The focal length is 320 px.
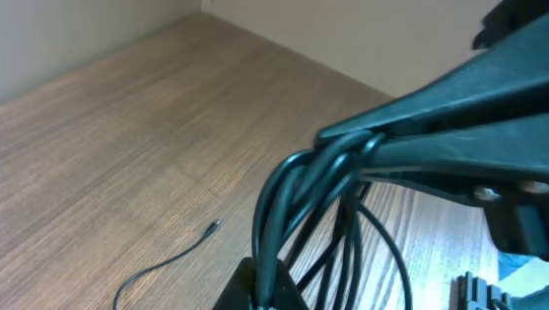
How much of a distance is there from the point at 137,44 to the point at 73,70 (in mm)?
153

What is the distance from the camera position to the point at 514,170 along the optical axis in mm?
84

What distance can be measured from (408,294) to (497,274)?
0.170 metres

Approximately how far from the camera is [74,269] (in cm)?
35.8

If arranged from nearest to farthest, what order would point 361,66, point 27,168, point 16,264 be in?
point 16,264 < point 27,168 < point 361,66

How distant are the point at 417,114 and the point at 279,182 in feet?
0.147

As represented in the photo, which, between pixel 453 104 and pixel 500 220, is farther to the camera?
pixel 500 220

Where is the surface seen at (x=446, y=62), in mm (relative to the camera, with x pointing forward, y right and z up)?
(685, 364, 195)

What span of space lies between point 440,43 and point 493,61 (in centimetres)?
67.7

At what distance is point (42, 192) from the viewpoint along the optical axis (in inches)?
16.27

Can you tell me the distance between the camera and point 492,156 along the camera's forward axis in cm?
8.6

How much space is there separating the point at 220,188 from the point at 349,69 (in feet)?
1.592

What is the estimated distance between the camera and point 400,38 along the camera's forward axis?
0.699 metres

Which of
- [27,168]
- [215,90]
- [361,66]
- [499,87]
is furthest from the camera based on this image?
[361,66]

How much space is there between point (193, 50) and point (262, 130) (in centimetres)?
28.6

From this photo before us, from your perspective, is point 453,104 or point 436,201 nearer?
point 453,104

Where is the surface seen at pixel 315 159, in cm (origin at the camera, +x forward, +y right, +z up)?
(9.7, 1.2, -0.1)

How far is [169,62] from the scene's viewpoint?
2.218 feet

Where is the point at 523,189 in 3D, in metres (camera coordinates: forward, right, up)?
(0.107, 0.083, -0.011)

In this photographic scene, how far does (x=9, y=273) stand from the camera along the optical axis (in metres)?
0.339

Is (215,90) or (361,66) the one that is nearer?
(215,90)

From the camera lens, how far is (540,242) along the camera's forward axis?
0.118 m

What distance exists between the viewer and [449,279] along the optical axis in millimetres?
462
